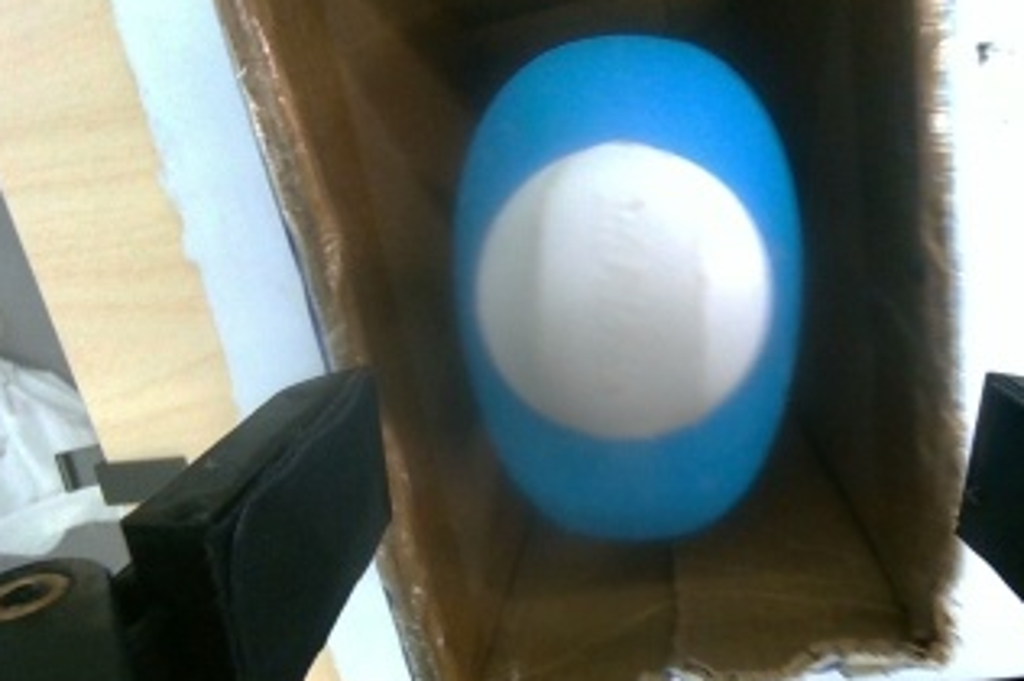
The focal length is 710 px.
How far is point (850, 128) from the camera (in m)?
0.125
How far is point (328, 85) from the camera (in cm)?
12.0
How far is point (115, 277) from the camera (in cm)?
29.8
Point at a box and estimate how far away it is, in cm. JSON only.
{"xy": [555, 621], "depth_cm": 15.3}
